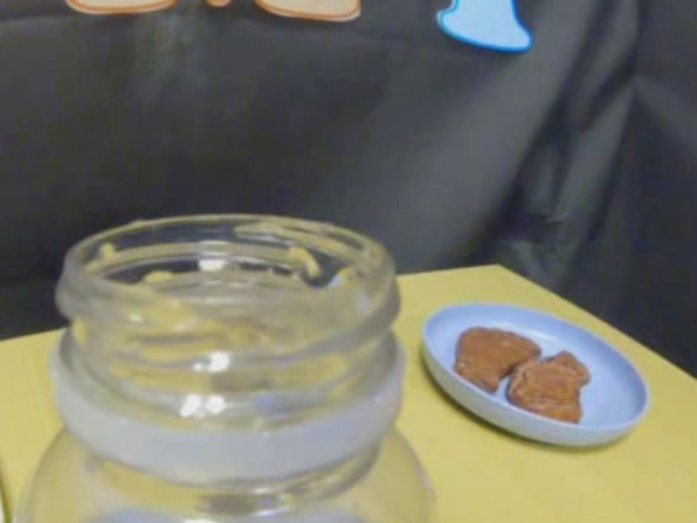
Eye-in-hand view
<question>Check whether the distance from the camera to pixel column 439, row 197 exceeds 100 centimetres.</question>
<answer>No</answer>
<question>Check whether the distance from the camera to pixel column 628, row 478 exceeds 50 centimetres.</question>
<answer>No</answer>
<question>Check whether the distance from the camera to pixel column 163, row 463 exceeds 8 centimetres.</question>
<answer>No</answer>
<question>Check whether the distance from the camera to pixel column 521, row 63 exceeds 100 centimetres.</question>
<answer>No</answer>
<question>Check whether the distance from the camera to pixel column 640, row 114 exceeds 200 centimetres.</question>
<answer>No</answer>
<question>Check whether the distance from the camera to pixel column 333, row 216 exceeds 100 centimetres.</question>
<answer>No</answer>
